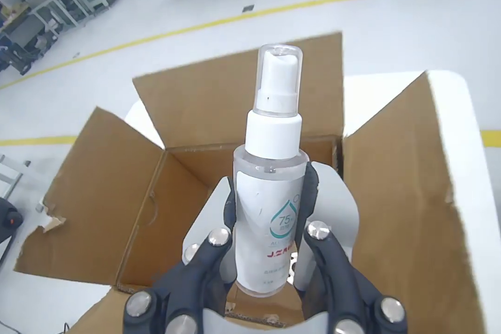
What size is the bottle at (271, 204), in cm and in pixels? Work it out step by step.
Physical span ≈ 13.8 cm
Endpoints: (271, 45), (271, 295)
Apparent span = 295 − 45 = 250 px
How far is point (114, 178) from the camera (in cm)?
31.8
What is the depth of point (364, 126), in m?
0.26
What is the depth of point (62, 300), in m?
1.25
